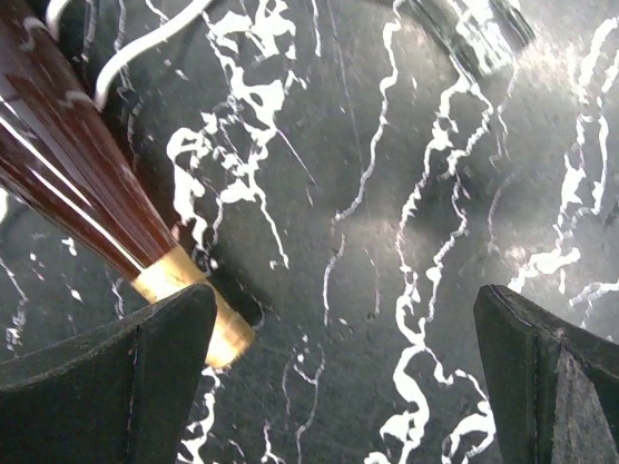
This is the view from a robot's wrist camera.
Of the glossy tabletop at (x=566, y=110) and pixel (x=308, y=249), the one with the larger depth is pixel (x=308, y=249).
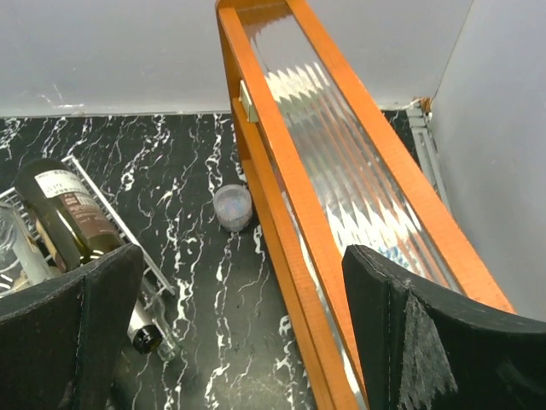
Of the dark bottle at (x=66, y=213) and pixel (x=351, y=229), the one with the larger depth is the dark bottle at (x=66, y=213).
